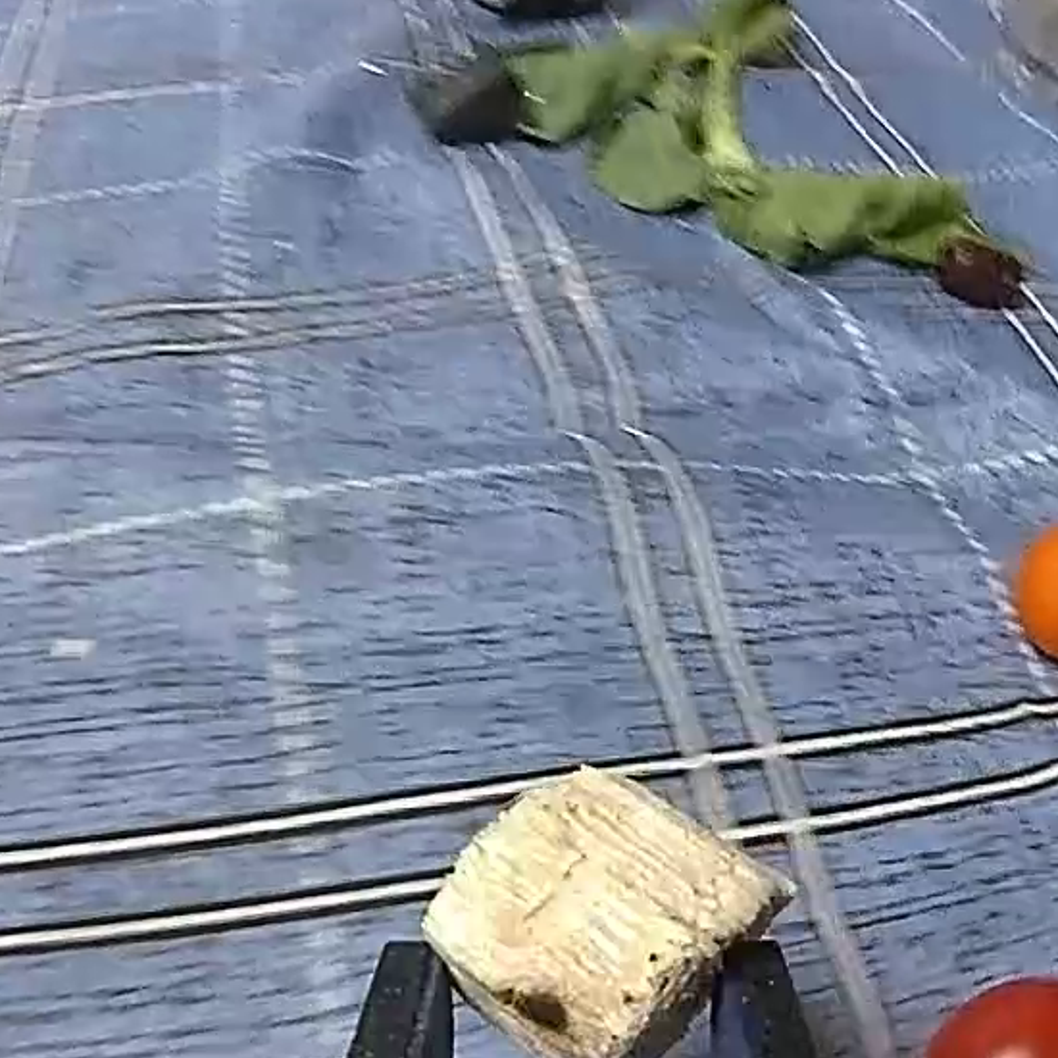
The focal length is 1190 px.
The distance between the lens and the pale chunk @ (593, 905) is 11.1 centimetres.
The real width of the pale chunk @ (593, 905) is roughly 2.7 centimetres.
